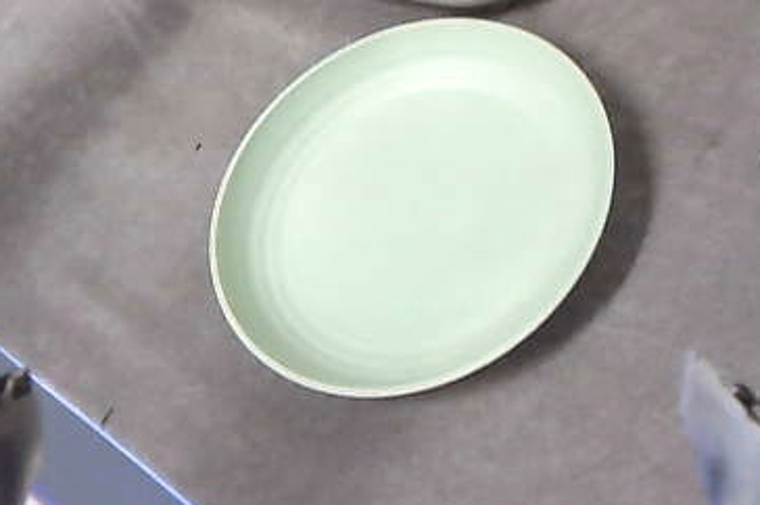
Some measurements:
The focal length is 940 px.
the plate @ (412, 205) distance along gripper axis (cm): 31.2
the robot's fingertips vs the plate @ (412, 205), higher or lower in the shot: lower
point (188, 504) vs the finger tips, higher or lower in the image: lower
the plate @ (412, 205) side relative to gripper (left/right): right
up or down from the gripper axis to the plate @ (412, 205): down
